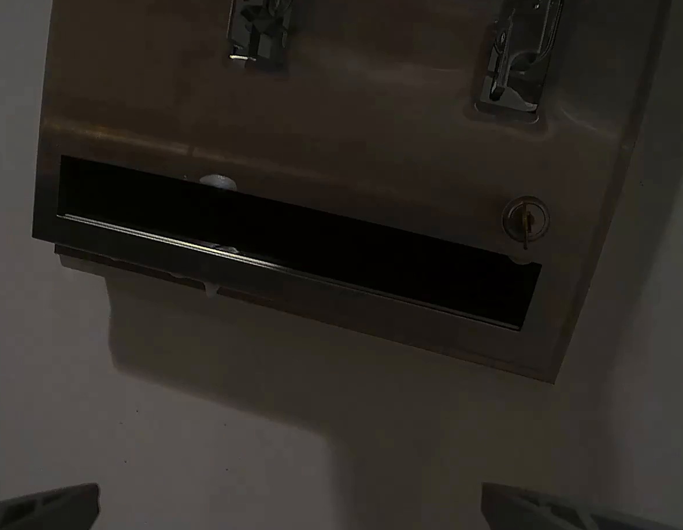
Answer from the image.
Point x=330, y=105 closer than 20 centimetres to the lens? Yes or no? -> No.
Point x=370, y=55 closer than 13 centimetres to the lens? Yes or no? -> No.
Point x=501, y=157 closer than 60 centimetres to the lens? Yes or no? -> Yes.
Point x=431, y=412 closer than 50 centimetres to the lens? Yes or no? -> Yes.
Point x=163, y=359 closer than 80 centimetres to the lens? Yes or no? -> Yes.
Point x=542, y=167 closer than 10 centimetres to the lens? Yes or no? -> No.
Determine the distance from point x=542, y=167 to point x=370, y=55. I need it in cm. Number only. -> 9.8
